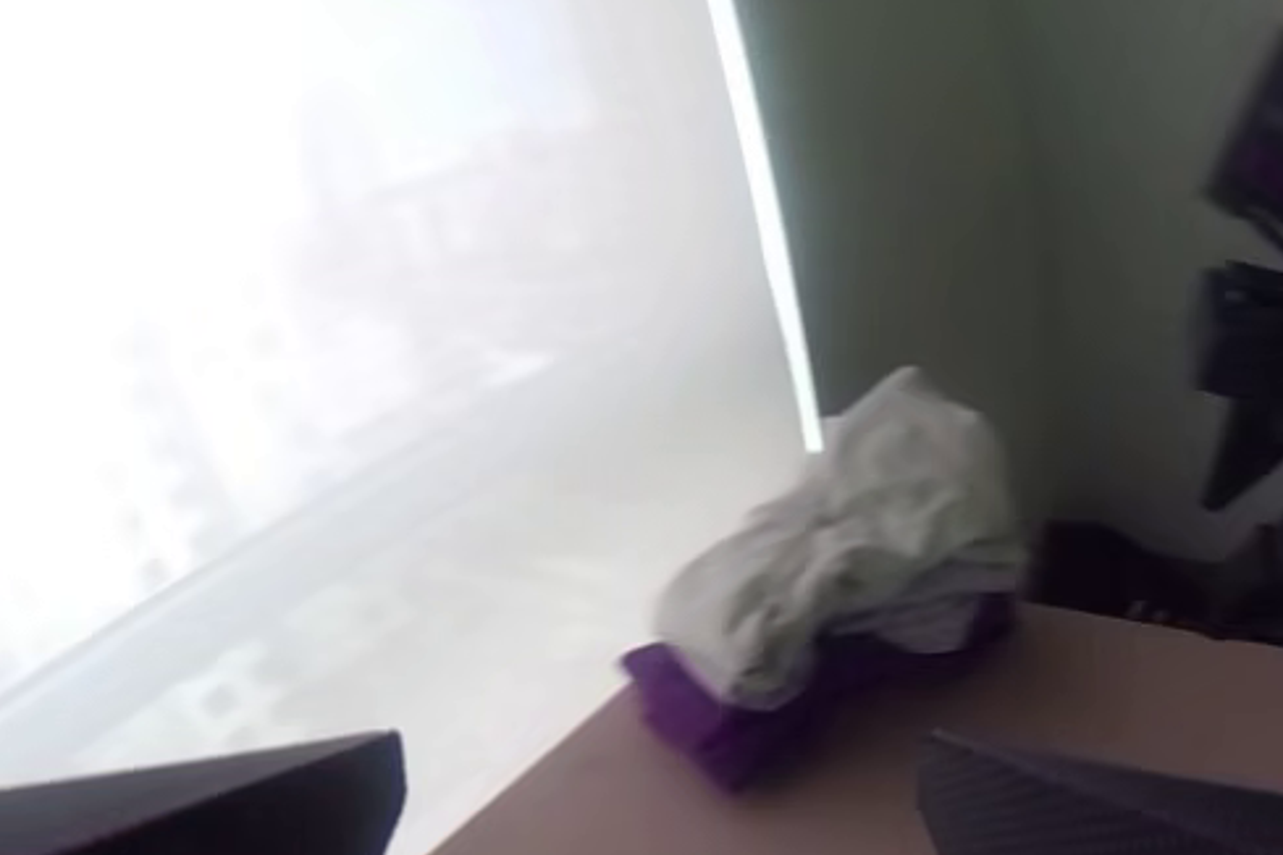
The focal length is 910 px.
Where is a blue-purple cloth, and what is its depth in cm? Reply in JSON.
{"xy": [735, 740], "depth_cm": 61.1}
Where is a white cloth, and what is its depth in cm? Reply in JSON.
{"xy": [875, 552], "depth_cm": 60.0}
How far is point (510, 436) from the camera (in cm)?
85.4
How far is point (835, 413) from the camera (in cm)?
121.0
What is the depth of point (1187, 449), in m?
1.673
